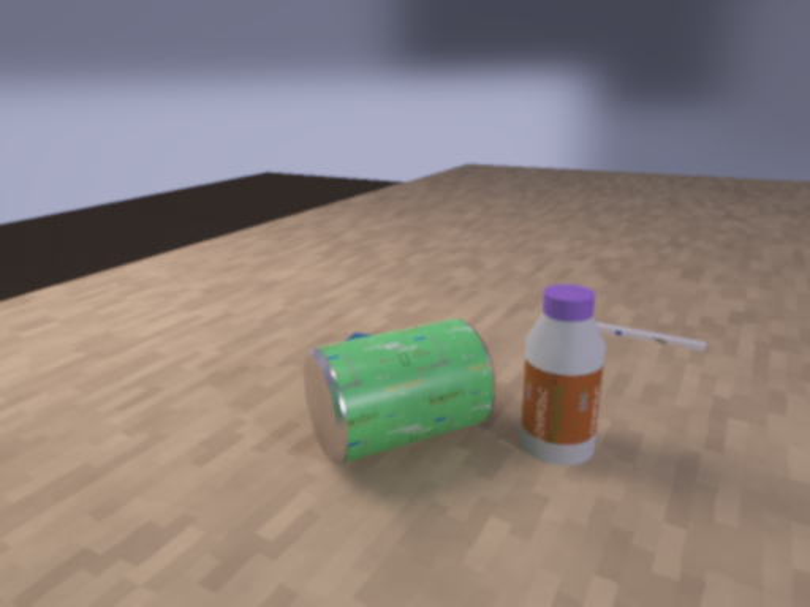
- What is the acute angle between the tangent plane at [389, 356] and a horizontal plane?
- 26°
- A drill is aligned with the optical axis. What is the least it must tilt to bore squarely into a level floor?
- 69°
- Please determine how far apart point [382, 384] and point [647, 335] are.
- 302 mm
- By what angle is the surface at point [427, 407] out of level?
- 85°
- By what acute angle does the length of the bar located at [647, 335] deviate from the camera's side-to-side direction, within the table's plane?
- 32°
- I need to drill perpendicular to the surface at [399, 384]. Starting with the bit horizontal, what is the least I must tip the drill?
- 33°
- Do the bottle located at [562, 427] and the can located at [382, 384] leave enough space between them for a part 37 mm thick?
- No
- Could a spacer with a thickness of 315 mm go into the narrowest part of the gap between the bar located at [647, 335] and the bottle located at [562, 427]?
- No
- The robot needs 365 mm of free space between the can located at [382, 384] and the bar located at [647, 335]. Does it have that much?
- No
